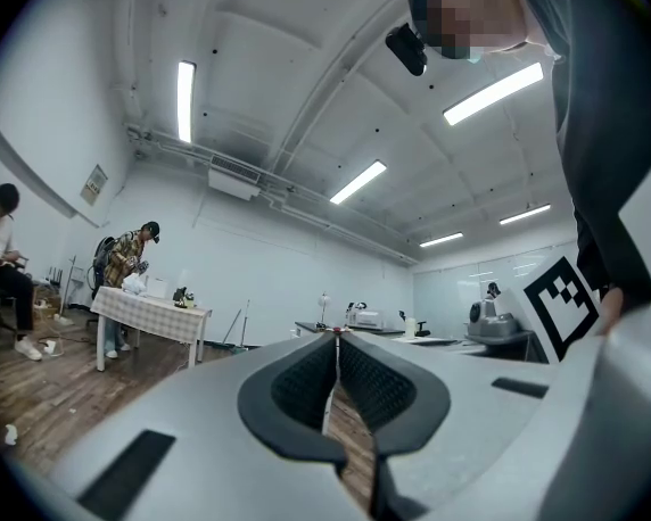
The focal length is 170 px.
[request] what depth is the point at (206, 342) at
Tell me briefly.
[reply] Estimated at 2.62 metres.
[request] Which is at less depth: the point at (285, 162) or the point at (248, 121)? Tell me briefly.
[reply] Looks like the point at (248, 121).
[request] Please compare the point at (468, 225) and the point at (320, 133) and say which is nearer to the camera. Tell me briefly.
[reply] the point at (320, 133)
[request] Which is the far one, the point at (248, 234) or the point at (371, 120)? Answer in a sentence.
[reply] It's the point at (248, 234).
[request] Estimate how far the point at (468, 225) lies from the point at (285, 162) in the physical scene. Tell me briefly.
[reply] About 5.57 metres, straight-line.
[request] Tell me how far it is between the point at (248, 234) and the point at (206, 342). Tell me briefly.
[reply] About 2.21 metres, straight-line.
